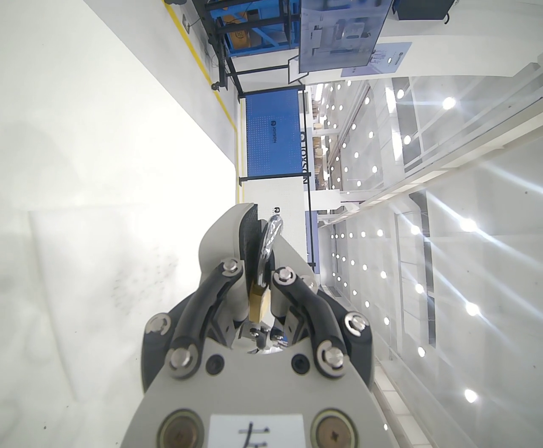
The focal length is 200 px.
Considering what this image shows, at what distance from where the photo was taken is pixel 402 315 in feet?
17.06

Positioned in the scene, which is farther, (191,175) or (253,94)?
(253,94)

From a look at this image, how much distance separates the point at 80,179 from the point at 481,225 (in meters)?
5.33

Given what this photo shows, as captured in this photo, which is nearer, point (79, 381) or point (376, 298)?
point (79, 381)

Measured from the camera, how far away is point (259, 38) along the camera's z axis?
2438mm

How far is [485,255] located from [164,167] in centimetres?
524.6

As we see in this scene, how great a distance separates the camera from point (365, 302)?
6.59 meters

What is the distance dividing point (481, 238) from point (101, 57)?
533.7 cm

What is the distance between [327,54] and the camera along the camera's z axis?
211.7cm

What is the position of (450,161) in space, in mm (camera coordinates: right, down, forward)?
(3623, -1203, 3720)

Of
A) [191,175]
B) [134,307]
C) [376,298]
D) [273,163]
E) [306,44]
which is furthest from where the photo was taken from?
[376,298]

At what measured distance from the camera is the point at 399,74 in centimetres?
277.6

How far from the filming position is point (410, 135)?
15.155 feet

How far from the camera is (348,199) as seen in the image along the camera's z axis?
20.490 ft

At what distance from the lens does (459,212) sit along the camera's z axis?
3.87m

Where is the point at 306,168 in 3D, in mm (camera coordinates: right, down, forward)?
(697, -904, 3283)

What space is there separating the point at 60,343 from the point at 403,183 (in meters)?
5.90

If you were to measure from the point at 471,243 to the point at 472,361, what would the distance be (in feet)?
7.47

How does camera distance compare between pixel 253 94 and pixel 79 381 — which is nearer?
pixel 79 381

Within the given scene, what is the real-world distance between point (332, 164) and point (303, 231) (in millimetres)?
4829

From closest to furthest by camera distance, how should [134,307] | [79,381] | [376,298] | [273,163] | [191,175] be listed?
[79,381] < [134,307] < [191,175] < [273,163] < [376,298]

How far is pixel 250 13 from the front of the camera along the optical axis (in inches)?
83.60

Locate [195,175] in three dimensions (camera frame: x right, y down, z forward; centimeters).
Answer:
(-15.2, -10.7, 44.8)
